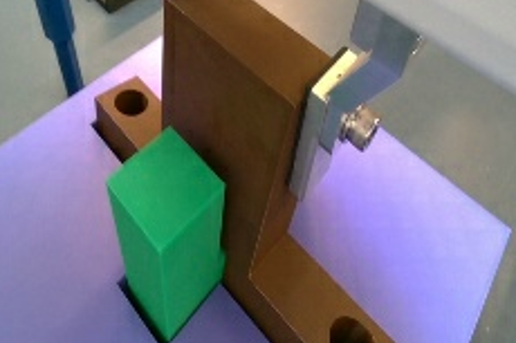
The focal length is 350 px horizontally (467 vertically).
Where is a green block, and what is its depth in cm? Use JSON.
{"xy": [167, 202], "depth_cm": 12.0}
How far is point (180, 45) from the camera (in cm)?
13.6
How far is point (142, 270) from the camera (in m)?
0.132
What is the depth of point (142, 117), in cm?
20.9
